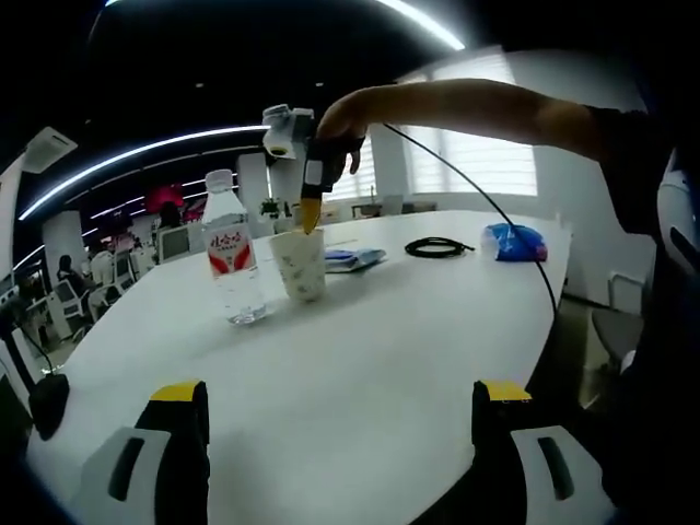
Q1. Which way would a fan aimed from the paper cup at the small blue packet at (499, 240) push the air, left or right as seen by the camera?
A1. right

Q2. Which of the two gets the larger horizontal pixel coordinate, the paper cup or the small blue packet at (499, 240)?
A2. the small blue packet

